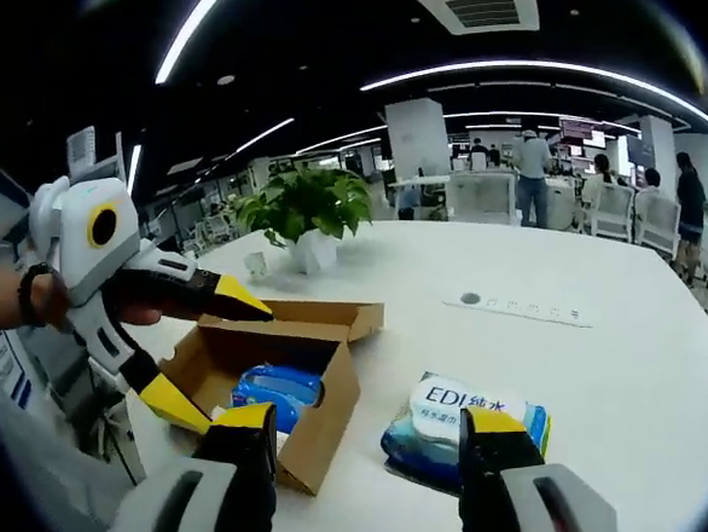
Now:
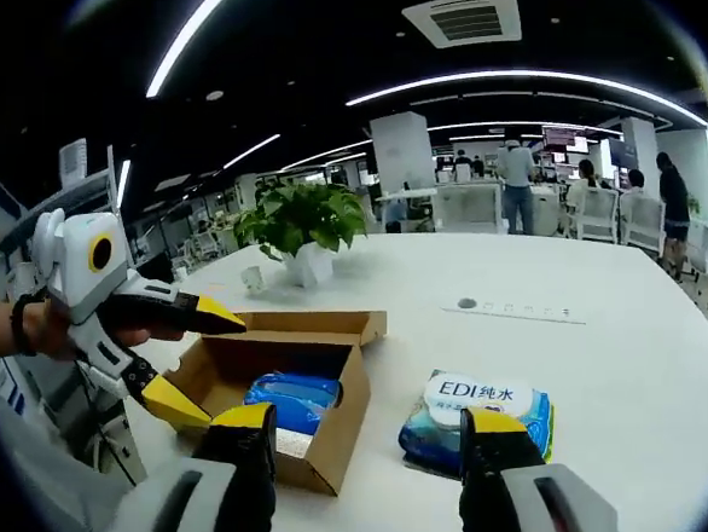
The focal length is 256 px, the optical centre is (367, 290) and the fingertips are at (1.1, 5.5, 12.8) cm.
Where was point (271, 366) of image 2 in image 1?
[262, 359]
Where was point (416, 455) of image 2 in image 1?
[398, 461]
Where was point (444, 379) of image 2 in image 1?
[433, 383]
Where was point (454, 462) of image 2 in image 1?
[437, 471]
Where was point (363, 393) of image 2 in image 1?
[350, 391]
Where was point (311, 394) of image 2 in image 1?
[295, 391]
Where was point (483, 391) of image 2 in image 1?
[473, 401]
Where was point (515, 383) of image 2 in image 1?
[507, 396]
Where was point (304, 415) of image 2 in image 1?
[287, 413]
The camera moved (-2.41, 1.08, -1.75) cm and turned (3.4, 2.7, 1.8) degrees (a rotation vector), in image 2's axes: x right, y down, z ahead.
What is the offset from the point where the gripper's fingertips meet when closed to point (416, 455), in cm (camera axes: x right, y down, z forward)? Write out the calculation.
Same point in image 1: (398, 461)
Lens distortion: large, but it has little effect on this depth
Without the rotation = (398, 461) rotated by (-3.4, -2.7, -1.8) degrees = (393, 482)
Disparity in y = 482 - 455 = 27 px
Pixels from centre = 482 - 290 = 192 px
Depth = (focal length * move down - pixels from centre * move ahead) / disparity = (256 * 1.08 - 192 * (-1.75)) / 27 = (276.48 - (-336)) / 27 = 612.48 / 27 = 22.7 cm
Right of the camera ~ 5.2 cm
Down from the camera ~ 17.3 cm
From the fingertips = (right, down, depth) - fingertips = (5.2, 17.3, 22.7) - (1.1, 5.5, 12.8) = (4.1, 11.8, 9.9) cm
Is that point where the fingertips would close? no
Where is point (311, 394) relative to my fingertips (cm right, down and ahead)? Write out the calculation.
Same point in image 1: (295, 391)
Lens distortion: small
Without the rotation = (295, 391) rotated by (-3.4, -2.7, -1.8) degrees = (283, 413)
Disparity in x = 283 - 311 = -28 px
Pixels from centre = 283 - 367 = -84 px
Depth = (focal length * move right - pixels from centre * move ahead) / disparity = (256 * (-2.41) - (-84) * (-1.75)) / (-28) = (-616.96 - 147) / (-28) = -763.96 / (-28) = 27.3 cm
Right of the camera ~ -6.4 cm
Down from the camera ~ 11.9 cm
From the fingertips = (right, down, depth) - fingertips = (-6.4, 11.9, 27.3) - (1.1, 5.5, 12.8) = (-7.5, 6.4, 14.5) cm
Is that point where the fingertips would close? no
